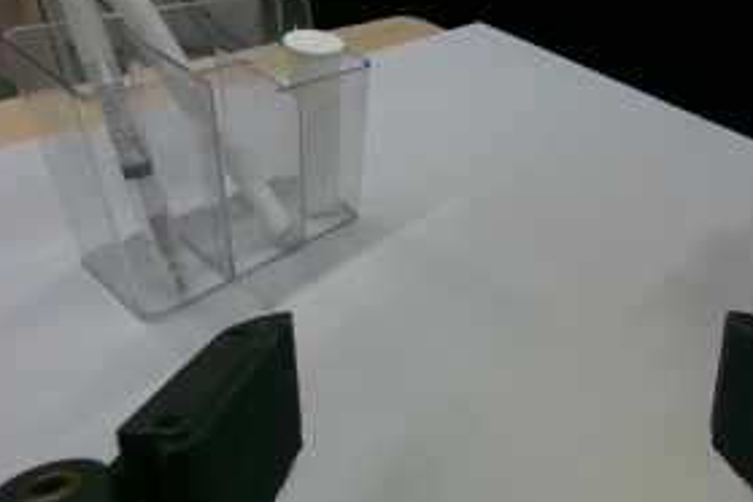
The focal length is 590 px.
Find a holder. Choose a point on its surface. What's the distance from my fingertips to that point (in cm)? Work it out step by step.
Where the fingertips would meet: at (508, 344), depth ≈ 11.4 cm
Holder: at (203, 157), depth ≈ 22.2 cm
Ahead = object depth - fingertip depth = 22.2 - 11.4 = 10.8 cm
Right of the fingertips ≈ -10.7 cm
Down from the fingertips ≈ -6.4 cm
Straight-line distance = √(ahead² + right² + down²) = √(10.8² + (-10.7)² + (-6.4)²) = 16.5 cm
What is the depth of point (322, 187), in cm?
28.6
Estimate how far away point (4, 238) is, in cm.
27.2
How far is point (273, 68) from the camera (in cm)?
29.4
